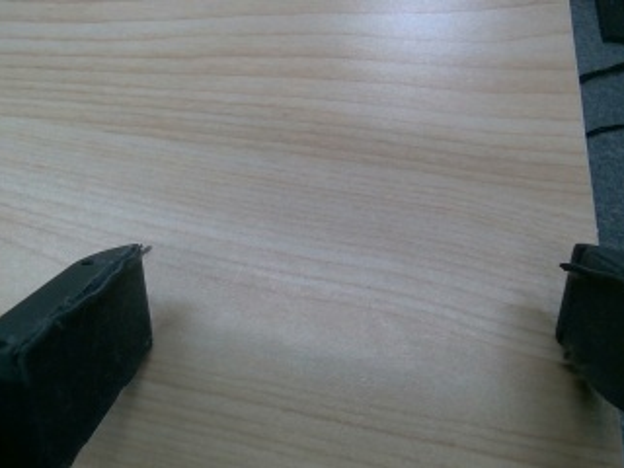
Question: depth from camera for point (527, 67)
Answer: 5 inches

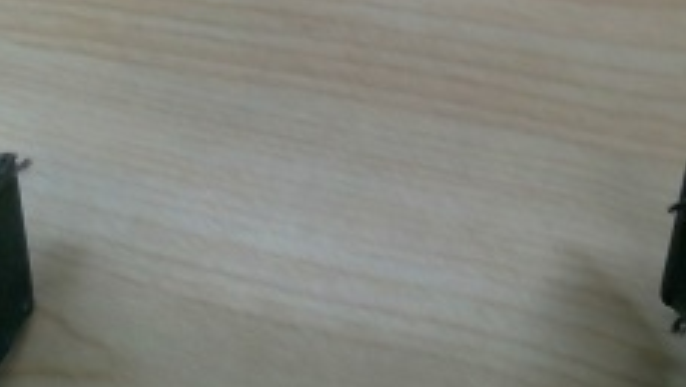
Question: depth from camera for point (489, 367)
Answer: 4 inches

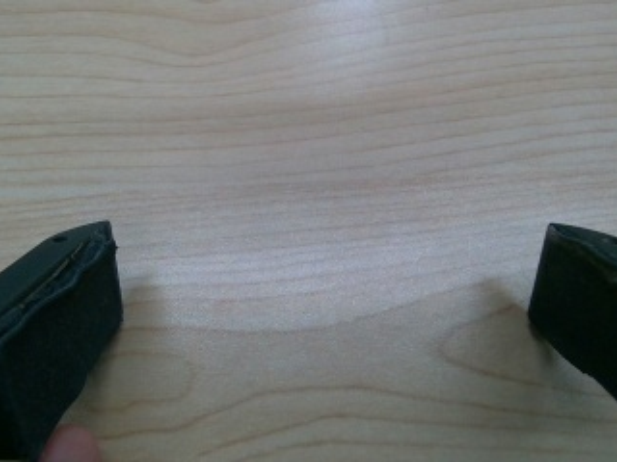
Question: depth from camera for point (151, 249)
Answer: 4 inches

